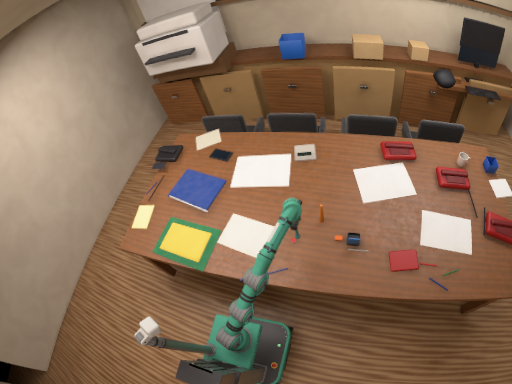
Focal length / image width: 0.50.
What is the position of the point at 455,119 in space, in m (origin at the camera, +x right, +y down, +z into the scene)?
(2.856, -1.038, 2.811)

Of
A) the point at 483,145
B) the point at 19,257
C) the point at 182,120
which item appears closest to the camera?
the point at 19,257

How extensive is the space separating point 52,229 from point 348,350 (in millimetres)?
3423

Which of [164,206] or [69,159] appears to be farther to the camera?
[69,159]

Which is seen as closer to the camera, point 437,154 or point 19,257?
point 437,154

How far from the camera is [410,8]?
7.028 ft

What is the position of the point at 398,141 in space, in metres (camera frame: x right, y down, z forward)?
(1.207, -0.428, 1.924)

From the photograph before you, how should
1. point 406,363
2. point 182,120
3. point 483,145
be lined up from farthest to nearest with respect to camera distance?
point 182,120 > point 483,145 > point 406,363

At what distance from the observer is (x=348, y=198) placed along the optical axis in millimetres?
1790

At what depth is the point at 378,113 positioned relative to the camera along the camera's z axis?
3042 millimetres

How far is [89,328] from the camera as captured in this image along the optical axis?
91.66 inches

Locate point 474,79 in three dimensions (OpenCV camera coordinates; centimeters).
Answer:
(277.5, -142.9, 221.1)

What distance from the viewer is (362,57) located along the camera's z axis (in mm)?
2509

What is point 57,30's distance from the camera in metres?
2.037

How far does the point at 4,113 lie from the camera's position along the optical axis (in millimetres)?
1681

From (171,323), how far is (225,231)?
1253 mm

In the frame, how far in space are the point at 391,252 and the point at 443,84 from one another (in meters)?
1.815

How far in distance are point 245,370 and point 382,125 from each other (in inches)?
96.62

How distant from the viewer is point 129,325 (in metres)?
2.292

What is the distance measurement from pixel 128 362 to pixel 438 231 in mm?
3044

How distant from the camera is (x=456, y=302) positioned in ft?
5.583

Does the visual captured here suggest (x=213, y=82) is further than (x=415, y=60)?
Yes

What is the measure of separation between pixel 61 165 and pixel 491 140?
19.021 feet
